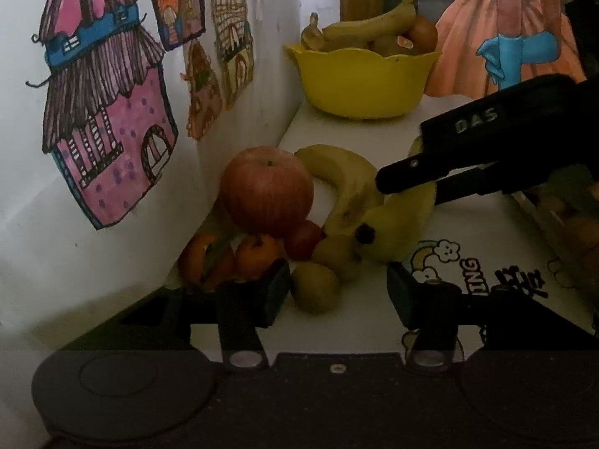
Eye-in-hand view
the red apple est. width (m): 0.064
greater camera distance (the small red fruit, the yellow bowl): yellow bowl
